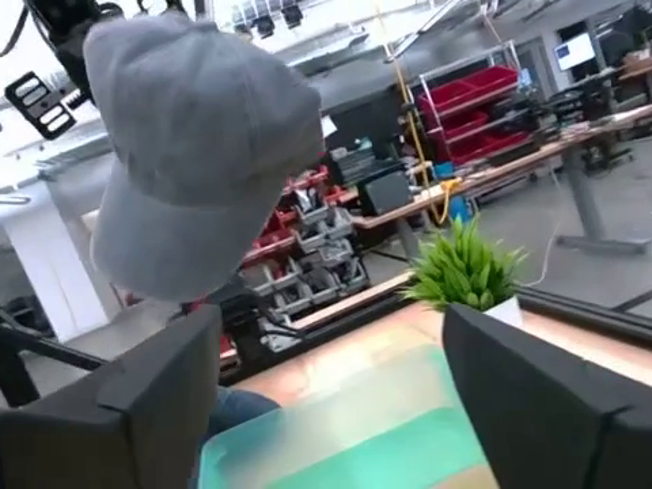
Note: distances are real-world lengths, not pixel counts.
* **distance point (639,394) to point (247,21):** 203.6 in
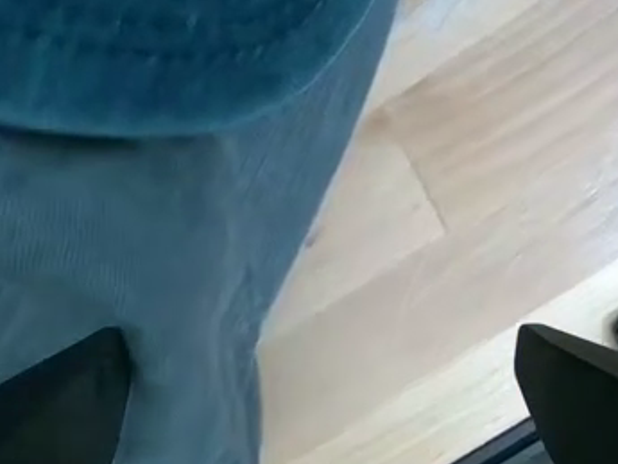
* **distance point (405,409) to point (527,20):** 5.3 in
